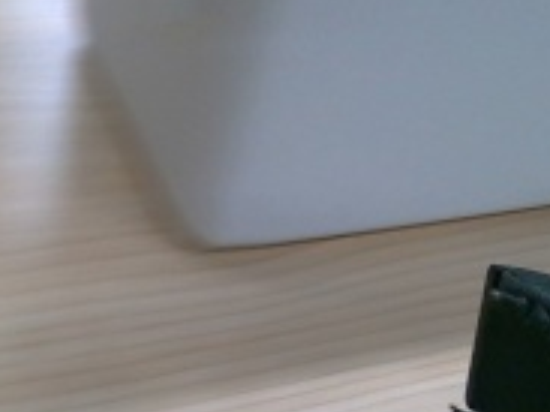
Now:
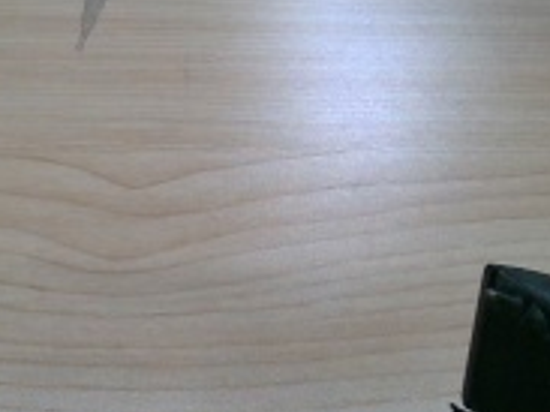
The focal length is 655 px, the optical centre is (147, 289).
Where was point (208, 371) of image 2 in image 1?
out of view
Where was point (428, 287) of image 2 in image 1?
out of view
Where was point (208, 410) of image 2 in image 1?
out of view
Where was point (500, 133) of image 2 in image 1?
out of view
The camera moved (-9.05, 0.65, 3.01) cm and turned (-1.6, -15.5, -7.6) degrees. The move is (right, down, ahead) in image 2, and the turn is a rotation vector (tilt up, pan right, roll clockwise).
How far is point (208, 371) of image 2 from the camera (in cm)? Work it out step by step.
Match in image 1: out of view, so can't triangulate
Depth by eye ≈ 13.5 cm
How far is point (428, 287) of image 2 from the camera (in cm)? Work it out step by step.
Match in image 1: out of view, so can't triangulate
Depth by eye ≈ 14.9 cm
